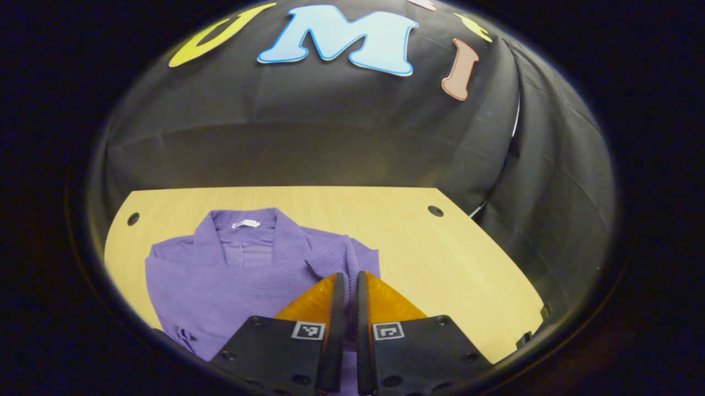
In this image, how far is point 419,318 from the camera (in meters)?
0.065

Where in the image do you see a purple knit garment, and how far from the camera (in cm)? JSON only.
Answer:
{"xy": [231, 275], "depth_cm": 19.4}

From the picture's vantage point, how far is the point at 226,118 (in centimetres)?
29.8

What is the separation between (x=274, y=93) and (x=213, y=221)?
33.8 cm

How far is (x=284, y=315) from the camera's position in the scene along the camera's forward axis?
2.93 inches

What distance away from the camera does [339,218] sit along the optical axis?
40.1 cm

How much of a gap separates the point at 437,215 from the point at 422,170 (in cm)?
20.7

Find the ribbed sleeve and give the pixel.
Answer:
(336, 256)

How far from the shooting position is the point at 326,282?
12.3cm

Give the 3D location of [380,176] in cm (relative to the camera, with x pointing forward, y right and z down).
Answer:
(57.0, 9.1, -9.2)

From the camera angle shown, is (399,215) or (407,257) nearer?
(407,257)

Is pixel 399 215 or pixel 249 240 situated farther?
pixel 399 215

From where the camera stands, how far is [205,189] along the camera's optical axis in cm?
38.1

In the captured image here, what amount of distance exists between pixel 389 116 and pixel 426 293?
491mm

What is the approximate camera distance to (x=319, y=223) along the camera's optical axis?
0.374 metres

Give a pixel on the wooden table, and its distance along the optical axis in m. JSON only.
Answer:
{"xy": [440, 258], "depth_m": 0.335}

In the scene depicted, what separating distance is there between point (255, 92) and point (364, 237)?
1.450 ft

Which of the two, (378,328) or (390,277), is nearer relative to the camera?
(378,328)

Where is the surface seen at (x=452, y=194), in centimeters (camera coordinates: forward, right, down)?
(69.1, 44.0, -3.6)

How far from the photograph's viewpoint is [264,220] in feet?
1.055
